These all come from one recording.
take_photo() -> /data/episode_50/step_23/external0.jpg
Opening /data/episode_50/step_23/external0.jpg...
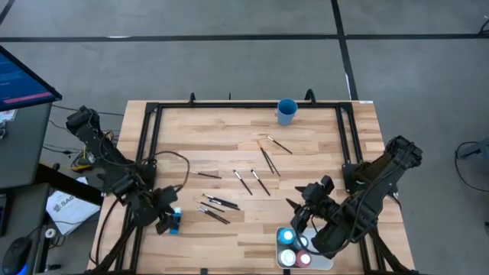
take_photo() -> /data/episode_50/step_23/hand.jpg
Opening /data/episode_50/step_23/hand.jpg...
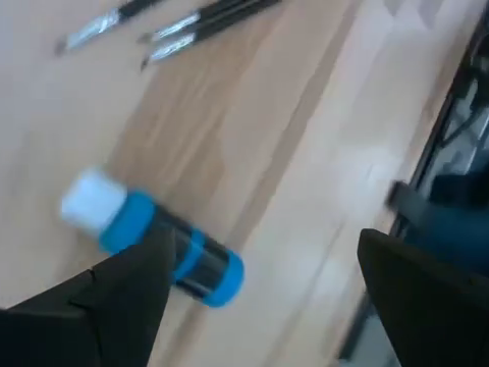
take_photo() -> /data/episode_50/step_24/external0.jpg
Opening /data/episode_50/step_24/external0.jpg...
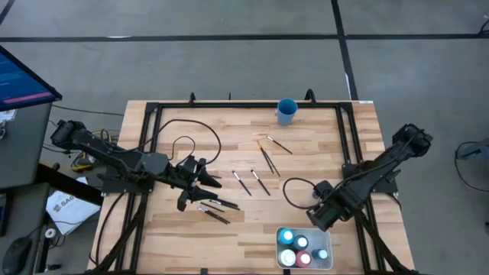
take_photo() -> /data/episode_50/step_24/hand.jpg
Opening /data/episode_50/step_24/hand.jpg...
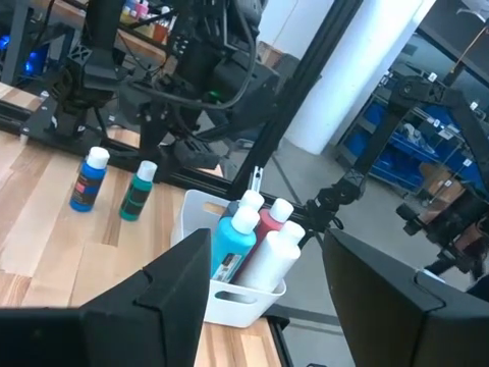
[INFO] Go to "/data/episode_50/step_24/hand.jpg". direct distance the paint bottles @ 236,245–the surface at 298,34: 449.5 centimeters.
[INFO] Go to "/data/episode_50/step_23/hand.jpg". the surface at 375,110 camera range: 27.2 centimeters.
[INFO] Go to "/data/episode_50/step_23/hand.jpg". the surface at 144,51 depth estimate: 17.8 centimeters.
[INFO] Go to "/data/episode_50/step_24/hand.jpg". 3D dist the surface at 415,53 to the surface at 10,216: 532.9 centimeters.
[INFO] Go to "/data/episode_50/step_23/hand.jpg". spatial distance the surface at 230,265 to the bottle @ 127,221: 5.9 centimeters.
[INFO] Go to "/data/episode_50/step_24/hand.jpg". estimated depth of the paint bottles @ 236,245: 37.7 centimeters.
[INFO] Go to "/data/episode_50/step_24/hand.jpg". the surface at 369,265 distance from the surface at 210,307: 37.4 centimeters.
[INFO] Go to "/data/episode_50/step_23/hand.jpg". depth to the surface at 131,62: 17.6 centimeters.
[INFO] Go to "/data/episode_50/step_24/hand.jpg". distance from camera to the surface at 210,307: 41.8 centimeters.
